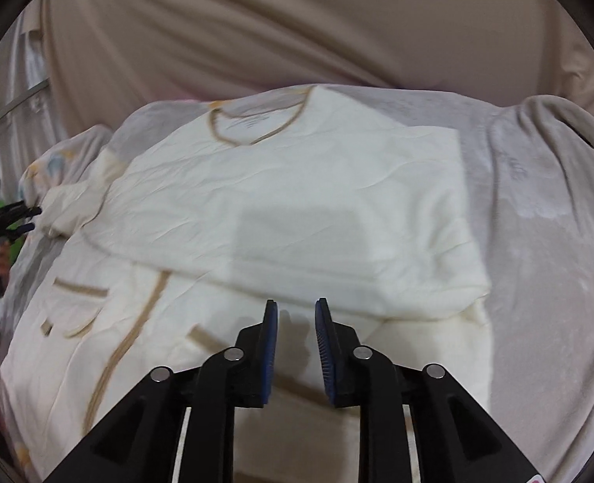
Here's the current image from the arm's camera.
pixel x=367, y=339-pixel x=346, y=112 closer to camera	Pixel x=367, y=339
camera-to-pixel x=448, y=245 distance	13.0 cm
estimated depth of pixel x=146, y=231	21.5 cm
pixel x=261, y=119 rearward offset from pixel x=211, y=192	6.7 cm
